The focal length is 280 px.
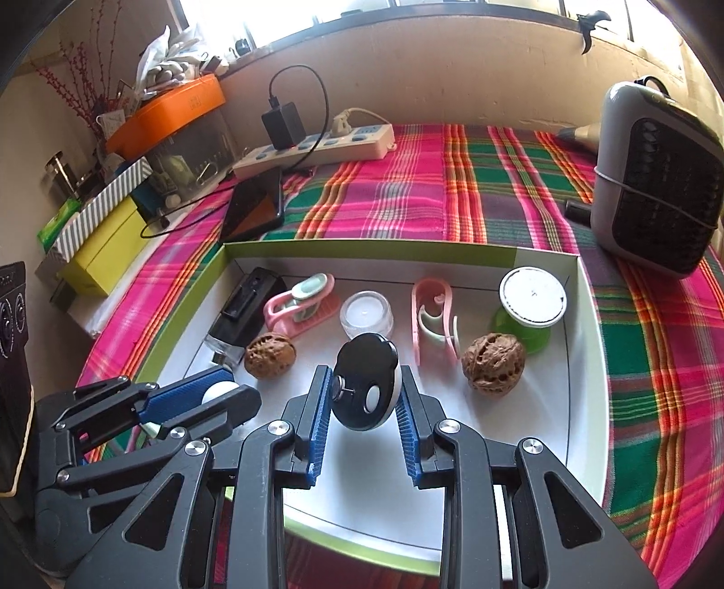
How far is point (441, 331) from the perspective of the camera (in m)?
0.13

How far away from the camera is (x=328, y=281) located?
160 mm

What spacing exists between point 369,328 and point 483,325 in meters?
0.06

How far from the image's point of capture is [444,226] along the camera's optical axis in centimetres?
20.1

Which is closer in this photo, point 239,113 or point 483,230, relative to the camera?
point 483,230

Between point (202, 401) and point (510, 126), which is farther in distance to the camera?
point (510, 126)

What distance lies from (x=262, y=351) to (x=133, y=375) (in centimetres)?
17.0

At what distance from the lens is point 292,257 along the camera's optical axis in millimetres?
184

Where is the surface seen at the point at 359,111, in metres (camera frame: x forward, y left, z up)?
(0.347, 0.001, 0.290)

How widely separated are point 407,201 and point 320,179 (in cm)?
12.5

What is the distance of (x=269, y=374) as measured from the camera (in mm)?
137

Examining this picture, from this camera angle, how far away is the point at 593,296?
5.22 inches

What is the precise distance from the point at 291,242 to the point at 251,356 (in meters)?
0.08

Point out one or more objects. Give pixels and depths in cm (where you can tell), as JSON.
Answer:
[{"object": "grey heater", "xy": [656, 181]}, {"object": "black round disc", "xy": [365, 390], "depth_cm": 10.2}, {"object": "white-topped green spool", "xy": [532, 304], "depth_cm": 10.7}, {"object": "small clear jar", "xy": [365, 314]}]

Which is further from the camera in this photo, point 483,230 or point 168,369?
point 483,230

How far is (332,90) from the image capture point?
1.257ft

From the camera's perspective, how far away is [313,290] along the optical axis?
6.18 inches

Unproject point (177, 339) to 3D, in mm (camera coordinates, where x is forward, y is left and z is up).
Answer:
(161, 126, -24)
